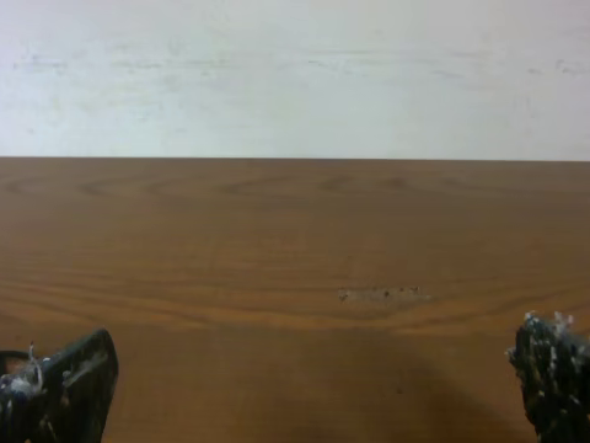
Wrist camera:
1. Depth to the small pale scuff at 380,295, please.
That's 13.7 inches.
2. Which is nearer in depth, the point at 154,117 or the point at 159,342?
The point at 159,342 is nearer the lens.
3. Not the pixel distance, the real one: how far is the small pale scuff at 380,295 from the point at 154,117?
Best guess: 16.7 inches.
